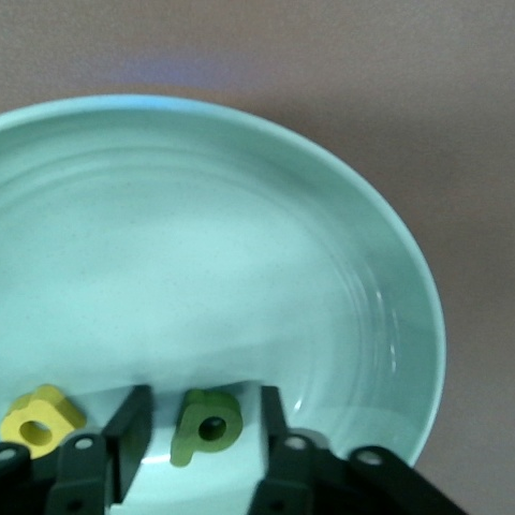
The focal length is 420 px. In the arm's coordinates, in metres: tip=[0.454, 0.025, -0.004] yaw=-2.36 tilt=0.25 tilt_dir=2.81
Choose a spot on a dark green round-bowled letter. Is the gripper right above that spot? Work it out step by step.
Dark green round-bowled letter: pixel (209, 429)
Going straight down, the gripper lands at: (206, 410)
Gap right in the picture ≈ 0.001 m
Gap up in the picture ≈ -0.005 m
Picture right, in the arm's axes = (cos(yaw), sin(yaw)) = (cos(-2.36), sin(-2.36)) = (-0.710, -0.704)
Picture up, in the arm's axes = (-sin(yaw), cos(yaw)) = (0.704, -0.710)
Move = gap right × picture right + gap up × picture up = 0.001 × (-0.710, -0.704) + (-0.005) × (0.704, -0.710) = (-0.004, 0.003) m
Target = tip + move = (0.454, 0.025) + (-0.004, 0.003) = (0.450, 0.028) m
Distance to move = √((-0.004)² + 0.003²) = 0.005 m
Lined up (within 0.02 m)? 0.005 < 0.02, so yes
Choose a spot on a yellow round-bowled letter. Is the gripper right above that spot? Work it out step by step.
Yellow round-bowled letter: pixel (43, 418)
Going straight down, the gripper lands at: (206, 410)
Gap right in the picture ≈ -0.059 m
Gap up in the picture ≈ 0.007 m
Picture right, in the arm's axes = (cos(yaw), sin(yaw)) = (cos(-2.36), sin(-2.36)) = (-0.710, -0.704)
Picture up, in the arm's axes = (-sin(yaw), cos(yaw)) = (0.704, -0.710)
Move = gap right × picture right + gap up × picture up = -0.059 × (-0.710, -0.704) + 0.007 × (0.704, -0.710) = (0.047, 0.037) m
Target = tip + move = (0.454, 0.025) + (0.047, 0.037) = (0.501, 0.062) m
Distance to move = √(0.047² + 0.037²) = 0.060 m
Lined up (within 0.02 m)? 0.060 ≥ 0.02, so no
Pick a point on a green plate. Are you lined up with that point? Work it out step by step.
Green plate: pixel (156, 236)
Going straight down, the gripper lands at: (206, 410)
Gap right in the picture ≈ -0.014 m
Gap up in the picture ≈ 0.073 m
Picture right, in the arm's axes = (cos(yaw), sin(yaw)) = (cos(-2.36), sin(-2.36)) = (-0.710, -0.704)
Picture up, in the arm's axes = (-sin(yaw), cos(yaw)) = (0.704, -0.710)
Move = gap right × picture right + gap up × picture up = -0.014 × (-0.710, -0.704) + 0.073 × (0.704, -0.710) = (0.061, -0.042) m
Target = tip + move = (0.454, 0.025) + (0.061, -0.042) = (0.515, -0.017) m
Distance to move = √(0.061² + (-0.042)²) = 0.074 m
Lined up (within 0.02 m)? 0.074 ≥ 0.02, so no
